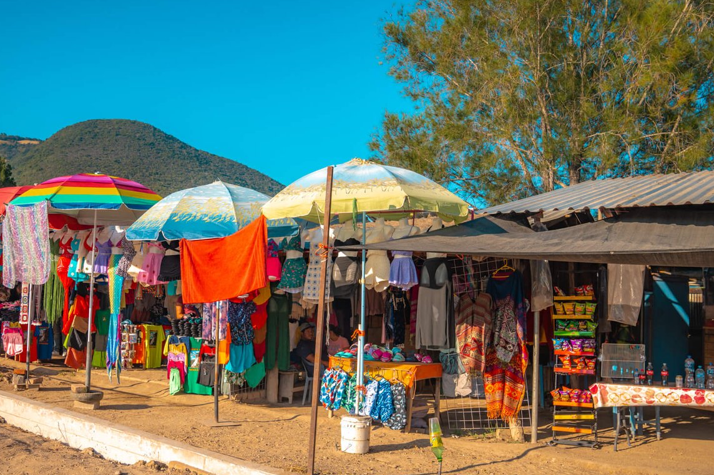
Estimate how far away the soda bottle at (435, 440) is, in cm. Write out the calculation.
Edges: (432, 417), (439, 462)
Actual size ~ 31.5 cm
Size in pixels = sqrt((439 - 432)**2 + (462 - 417)**2) = 46 px
Focal length ~ 650 px
Distance from the camera = focal length * actual size / size in pixels = 650 * 31.5 / 46 = 445.1 cm
